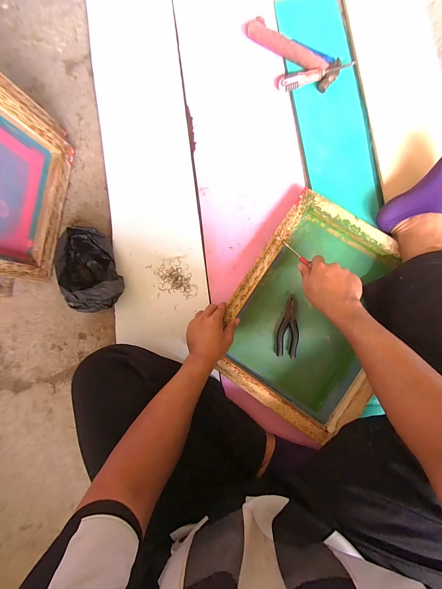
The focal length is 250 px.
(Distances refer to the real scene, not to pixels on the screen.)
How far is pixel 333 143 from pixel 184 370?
639mm

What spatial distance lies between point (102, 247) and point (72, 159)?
0.885 ft

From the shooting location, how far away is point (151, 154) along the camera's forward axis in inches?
25.48

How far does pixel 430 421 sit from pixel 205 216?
0.557 meters

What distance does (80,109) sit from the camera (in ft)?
2.173

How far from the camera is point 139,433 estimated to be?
366mm

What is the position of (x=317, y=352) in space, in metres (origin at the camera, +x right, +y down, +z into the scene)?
(0.226, 0.135, 0.574)

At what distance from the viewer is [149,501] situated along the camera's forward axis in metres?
0.316

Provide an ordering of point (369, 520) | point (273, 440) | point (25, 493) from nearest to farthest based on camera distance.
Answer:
point (369, 520) → point (273, 440) → point (25, 493)

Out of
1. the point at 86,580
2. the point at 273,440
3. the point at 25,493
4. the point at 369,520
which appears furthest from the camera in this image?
the point at 25,493

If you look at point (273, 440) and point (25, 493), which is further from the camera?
point (25, 493)

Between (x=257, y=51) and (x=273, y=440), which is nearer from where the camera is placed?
(x=273, y=440)

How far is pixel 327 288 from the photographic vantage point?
1.472 feet

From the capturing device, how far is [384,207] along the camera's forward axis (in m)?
0.571

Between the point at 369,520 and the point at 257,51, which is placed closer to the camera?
the point at 369,520

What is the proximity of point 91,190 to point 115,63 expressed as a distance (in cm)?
33.8

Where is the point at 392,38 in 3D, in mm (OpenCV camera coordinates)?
(449, -672, 644)

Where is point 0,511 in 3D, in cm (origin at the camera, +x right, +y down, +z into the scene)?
(-52.9, 52.1, 58.9)

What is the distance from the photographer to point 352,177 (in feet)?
1.966

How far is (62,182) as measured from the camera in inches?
24.76

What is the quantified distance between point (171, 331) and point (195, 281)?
137 mm

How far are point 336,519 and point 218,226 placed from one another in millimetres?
595

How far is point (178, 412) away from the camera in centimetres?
39.7
